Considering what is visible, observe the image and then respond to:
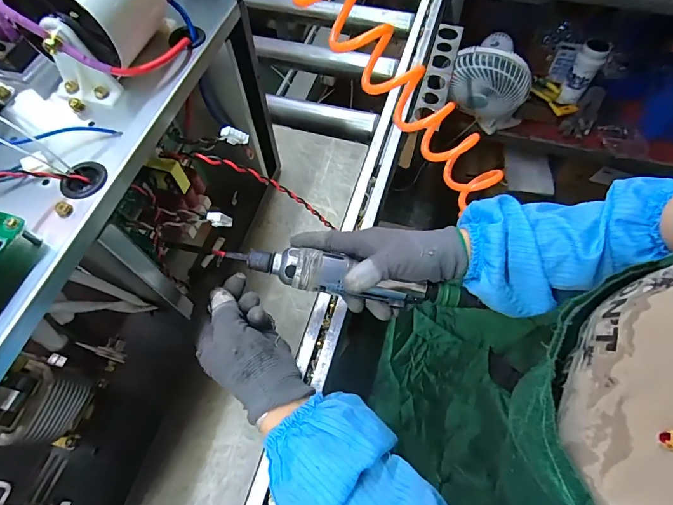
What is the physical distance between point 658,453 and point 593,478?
0.037 meters

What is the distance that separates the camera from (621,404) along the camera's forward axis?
0.742ft

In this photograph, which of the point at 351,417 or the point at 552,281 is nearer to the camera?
the point at 351,417

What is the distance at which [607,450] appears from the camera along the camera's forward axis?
0.732 feet

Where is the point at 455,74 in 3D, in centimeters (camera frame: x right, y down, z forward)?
(27.6, -41.4, 88.8)

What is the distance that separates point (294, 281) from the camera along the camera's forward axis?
0.373 m

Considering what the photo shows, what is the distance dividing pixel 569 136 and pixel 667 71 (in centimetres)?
32.7

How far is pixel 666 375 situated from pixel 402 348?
0.400 metres

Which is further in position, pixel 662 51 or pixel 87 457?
pixel 662 51

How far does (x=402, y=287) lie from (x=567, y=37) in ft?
4.069

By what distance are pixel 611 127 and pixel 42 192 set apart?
1.224m

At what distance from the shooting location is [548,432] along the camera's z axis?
0.788 feet

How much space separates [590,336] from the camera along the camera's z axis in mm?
268

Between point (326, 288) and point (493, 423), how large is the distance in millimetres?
241

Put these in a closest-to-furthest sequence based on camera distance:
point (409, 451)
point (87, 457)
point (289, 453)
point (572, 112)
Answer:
point (289, 453) → point (87, 457) → point (409, 451) → point (572, 112)

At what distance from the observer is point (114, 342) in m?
0.388

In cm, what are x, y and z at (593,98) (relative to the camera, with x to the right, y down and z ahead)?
(70.2, -42.1, 104.9)

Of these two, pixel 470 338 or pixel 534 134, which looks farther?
pixel 534 134

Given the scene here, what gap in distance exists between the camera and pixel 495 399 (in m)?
0.432

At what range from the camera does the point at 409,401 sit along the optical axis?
552 millimetres

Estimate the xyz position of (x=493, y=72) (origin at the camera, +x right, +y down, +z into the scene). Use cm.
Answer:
(35.2, -40.4, 85.9)

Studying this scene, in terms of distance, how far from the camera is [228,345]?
1.110 ft

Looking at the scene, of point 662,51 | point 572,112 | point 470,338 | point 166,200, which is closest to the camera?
point 166,200
